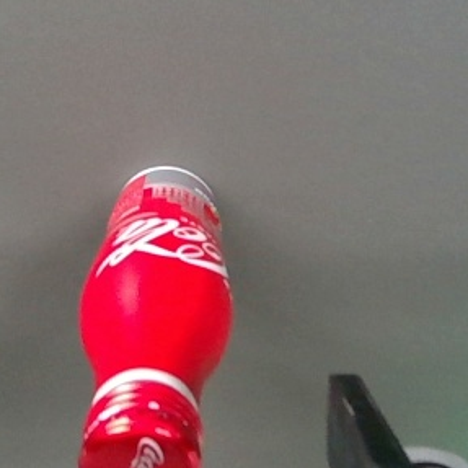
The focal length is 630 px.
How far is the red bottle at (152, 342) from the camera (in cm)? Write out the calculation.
Actual size ≈ 4.5 cm
Endpoints: (83, 342), (225, 344)
Size in pixels = √((225 − 83)² + (344 − 342)²) = 142 px
Distance = focal length × actual size ÷ size in pixels = 630 × 4.5 ÷ 142 = 20.0 cm
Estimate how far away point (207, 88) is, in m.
0.30
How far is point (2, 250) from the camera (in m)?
0.32
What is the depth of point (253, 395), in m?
0.35
